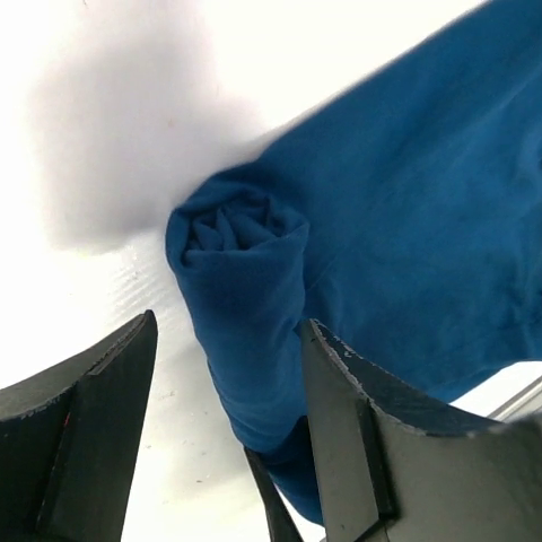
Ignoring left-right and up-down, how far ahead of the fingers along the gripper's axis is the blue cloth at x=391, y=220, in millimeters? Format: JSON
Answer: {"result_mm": 81}
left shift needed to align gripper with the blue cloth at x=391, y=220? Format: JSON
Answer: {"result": false}
